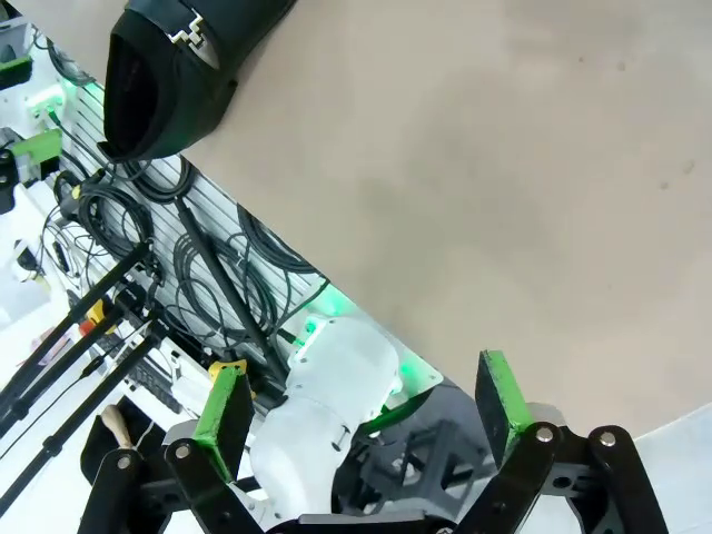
Depth estimate for the shoe seen at (x=177, y=61), please.
Approximately 21.2 centimetres.

Guess how far point (x=149, y=358) is from the lens.
The camera is 86.3 centimetres from point (x=149, y=358).

does the camera sit more than 75 centimetres from point (x=274, y=136)
No.

